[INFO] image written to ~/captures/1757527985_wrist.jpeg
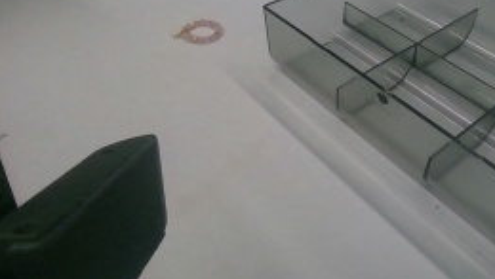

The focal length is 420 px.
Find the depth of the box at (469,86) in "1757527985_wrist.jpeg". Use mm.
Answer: Estimated at 218 mm.
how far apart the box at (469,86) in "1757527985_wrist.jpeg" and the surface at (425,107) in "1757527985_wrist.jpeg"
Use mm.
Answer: Close to 29 mm.
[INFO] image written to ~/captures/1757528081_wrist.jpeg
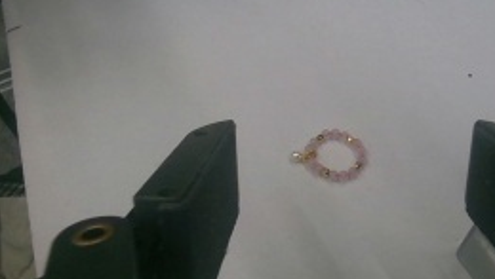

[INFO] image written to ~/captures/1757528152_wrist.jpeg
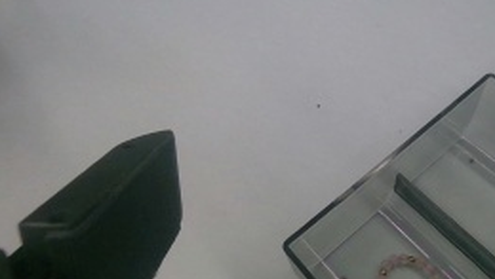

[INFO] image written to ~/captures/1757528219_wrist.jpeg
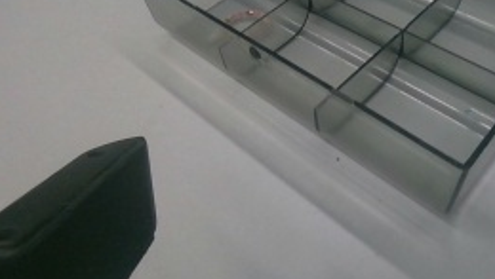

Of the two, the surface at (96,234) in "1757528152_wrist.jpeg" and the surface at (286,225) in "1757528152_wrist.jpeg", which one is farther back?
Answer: My answer is the surface at (286,225) in "1757528152_wrist.jpeg".
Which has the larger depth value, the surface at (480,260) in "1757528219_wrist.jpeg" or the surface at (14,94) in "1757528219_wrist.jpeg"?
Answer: Looks like the surface at (14,94) in "1757528219_wrist.jpeg".
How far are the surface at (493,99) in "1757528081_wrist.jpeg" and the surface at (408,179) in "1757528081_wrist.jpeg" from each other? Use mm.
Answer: 64 mm
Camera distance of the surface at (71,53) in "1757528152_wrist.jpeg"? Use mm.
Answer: It's 299 mm away.
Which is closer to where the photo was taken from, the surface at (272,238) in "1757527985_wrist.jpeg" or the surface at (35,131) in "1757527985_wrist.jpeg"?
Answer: The surface at (272,238) in "1757527985_wrist.jpeg" is nearer the lens.
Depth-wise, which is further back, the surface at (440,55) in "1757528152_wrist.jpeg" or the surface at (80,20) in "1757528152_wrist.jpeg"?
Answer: I think the surface at (80,20) in "1757528152_wrist.jpeg".
